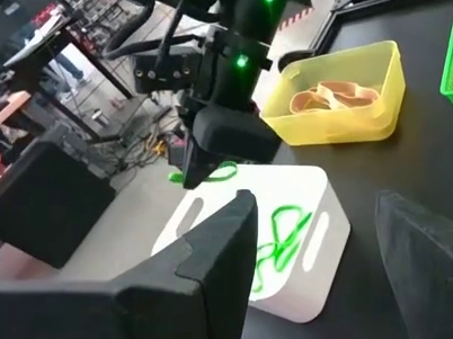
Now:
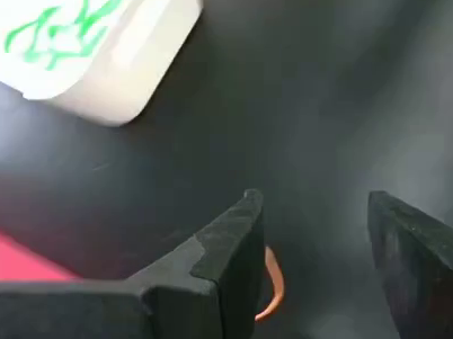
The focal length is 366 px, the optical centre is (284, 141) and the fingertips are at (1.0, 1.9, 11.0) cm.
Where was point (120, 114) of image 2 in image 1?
[307, 313]
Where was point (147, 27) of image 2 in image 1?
[318, 244]
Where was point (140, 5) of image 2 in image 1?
[314, 230]
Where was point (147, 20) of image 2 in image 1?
[318, 240]
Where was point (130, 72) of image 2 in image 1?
[311, 278]
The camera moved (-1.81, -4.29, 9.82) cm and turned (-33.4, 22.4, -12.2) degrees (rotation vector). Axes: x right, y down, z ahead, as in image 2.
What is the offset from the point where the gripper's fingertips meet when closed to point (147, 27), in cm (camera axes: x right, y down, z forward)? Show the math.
Same point in image 1: (318, 244)
Lens distortion: small
Corrected for the turn = (318, 244) rotated by (33.4, -22.4, 12.2) degrees = (168, 11)
Parallax in x = 168 − 147 = 21 px
Pixels from centre = 168 − 284 = -116 px
Depth = (focal length × move right − pixels from centre × move ahead) / parallax = (366 × (-1.81) − (-116) × 9.82) / 21 = (-662.46 − (-1139.12)) / 21 = 476.66 / 21 = 22.7 cm
Right of the camera ≈ -8.7 cm
Down from the camera ≈ -7.2 cm
From the fingertips = (right, down, depth) − fingertips = (-8.7, -7.2, 22.7) − (1.0, 1.9, 11.0) = (-9.7, -9.1, 11.7) cm
Between the fingers? no
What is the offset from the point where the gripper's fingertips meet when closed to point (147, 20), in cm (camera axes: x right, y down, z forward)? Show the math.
Same point in image 1: (318, 240)
Lens distortion: small
Corrected for the turn = (318, 240) rotated by (33.4, -22.4, 12.2) degrees = (169, 7)
Parallax in x = 169 − 147 = 22 px
Pixels from centre = 169 − 284 = -115 px
Depth = (focal length × move right − pixels from centre × move ahead) / parallax = (366 × (-1.81) − (-115) × 9.82) / 22 = (-662.46 − (-1129.3)) / 22 = 466.84 / 22 = 21.2 cm
Right of the camera = (x − centre x) × depth / focal length = (147 − 284) × 21.2 / 366 = -7.9 cm
Down from the camera = (y − centre y) × depth / focal length = (20 − 141) × 21.2 / 366 = -7.0 cm
From the fingertips = (right, down, depth) − fingertips = (-7.9, -7.0, 21.2) − (1.0, 1.9, 11.0) = (-8.9, -8.9, 10.2) cm
Between the fingers? no
